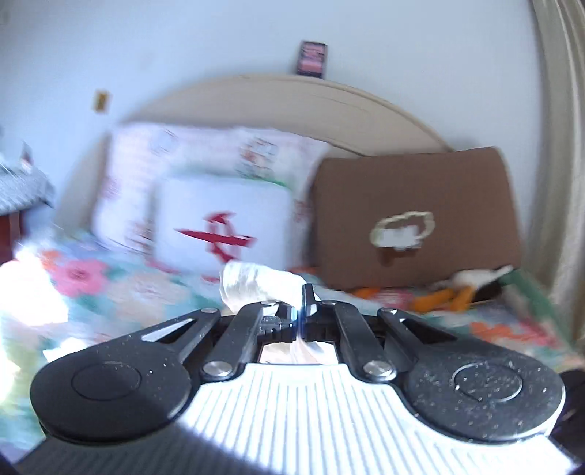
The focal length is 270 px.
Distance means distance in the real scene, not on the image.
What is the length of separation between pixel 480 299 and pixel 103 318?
0.91 meters

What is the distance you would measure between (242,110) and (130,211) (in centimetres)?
42.1

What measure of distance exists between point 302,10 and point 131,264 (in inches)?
37.15

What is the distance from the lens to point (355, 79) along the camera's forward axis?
2.523ft

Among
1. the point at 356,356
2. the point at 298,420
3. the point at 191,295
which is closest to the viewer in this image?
the point at 298,420

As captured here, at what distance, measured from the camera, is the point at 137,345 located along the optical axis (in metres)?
0.06

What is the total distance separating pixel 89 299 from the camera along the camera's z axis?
396 millimetres

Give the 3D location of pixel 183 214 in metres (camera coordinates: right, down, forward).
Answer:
(-0.262, -0.026, 0.603)

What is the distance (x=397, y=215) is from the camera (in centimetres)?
62.5

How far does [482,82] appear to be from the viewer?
0.77 metres

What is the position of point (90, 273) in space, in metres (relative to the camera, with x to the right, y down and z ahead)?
(-0.454, 0.105, 0.470)

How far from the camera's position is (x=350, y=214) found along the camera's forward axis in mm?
650

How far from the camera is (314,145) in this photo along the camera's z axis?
2.289 ft

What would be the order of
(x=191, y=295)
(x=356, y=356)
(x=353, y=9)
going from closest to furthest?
(x=356, y=356)
(x=191, y=295)
(x=353, y=9)

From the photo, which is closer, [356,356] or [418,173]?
[356,356]

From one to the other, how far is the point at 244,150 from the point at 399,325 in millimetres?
669

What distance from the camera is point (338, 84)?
72.0cm

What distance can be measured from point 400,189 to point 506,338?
1.529ft

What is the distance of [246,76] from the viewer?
0.71m

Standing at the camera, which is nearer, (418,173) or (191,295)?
(191,295)

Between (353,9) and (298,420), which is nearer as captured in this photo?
(298,420)

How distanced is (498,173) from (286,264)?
68.3 cm

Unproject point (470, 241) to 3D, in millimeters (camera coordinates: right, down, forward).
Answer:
(464, 43, 620)
